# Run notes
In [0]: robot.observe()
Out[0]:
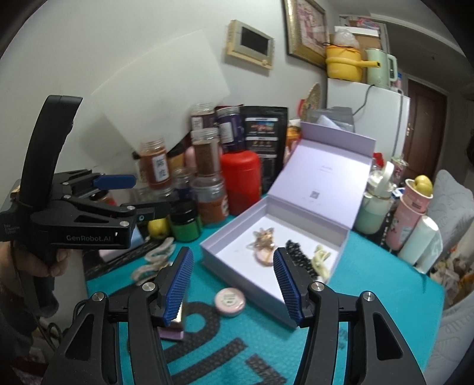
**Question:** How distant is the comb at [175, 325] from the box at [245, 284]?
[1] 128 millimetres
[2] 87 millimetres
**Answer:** [1] 128 millimetres

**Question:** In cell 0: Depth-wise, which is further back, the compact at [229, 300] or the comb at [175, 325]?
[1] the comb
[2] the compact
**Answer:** [2] the compact

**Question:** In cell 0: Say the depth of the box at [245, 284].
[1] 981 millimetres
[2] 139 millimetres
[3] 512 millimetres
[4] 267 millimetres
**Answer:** [4] 267 millimetres

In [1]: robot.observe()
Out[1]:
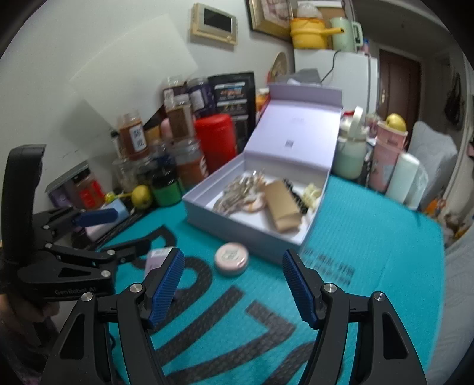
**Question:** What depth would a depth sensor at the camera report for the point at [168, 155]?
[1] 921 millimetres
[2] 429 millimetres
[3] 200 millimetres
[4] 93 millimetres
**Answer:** [2] 429 millimetres

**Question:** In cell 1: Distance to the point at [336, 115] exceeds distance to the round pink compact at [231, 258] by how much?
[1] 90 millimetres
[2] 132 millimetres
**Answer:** [2] 132 millimetres

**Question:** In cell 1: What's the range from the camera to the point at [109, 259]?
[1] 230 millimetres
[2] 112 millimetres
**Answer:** [2] 112 millimetres

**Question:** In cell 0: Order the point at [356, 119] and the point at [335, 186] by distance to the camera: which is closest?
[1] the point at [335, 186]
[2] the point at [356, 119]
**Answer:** [1] the point at [335, 186]

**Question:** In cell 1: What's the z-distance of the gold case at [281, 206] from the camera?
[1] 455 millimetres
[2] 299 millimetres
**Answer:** [2] 299 millimetres

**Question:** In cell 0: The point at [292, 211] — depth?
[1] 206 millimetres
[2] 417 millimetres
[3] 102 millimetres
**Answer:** [2] 417 millimetres

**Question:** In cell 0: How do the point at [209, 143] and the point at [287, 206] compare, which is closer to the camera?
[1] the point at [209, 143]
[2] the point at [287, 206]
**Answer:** [1] the point at [209, 143]

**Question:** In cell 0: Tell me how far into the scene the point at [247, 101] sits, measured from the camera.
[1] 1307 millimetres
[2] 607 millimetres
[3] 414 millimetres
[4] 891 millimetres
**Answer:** [2] 607 millimetres

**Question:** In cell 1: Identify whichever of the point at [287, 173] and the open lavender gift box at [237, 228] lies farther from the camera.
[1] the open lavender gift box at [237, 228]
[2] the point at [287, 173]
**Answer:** [2] the point at [287, 173]

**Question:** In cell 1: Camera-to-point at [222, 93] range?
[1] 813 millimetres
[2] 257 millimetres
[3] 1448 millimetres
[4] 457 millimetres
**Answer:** [4] 457 millimetres

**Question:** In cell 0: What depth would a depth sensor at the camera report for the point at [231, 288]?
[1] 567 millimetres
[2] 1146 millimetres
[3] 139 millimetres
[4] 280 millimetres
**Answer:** [4] 280 millimetres

